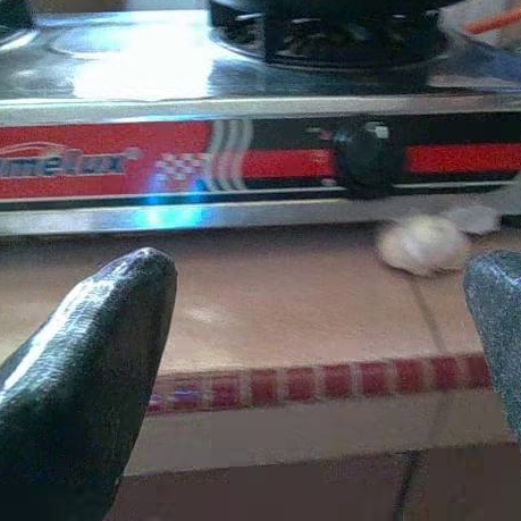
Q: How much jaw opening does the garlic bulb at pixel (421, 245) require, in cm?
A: 3.8 cm
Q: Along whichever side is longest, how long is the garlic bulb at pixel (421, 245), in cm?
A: 5.4 cm
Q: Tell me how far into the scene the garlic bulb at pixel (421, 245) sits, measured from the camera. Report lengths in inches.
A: 11.2 in
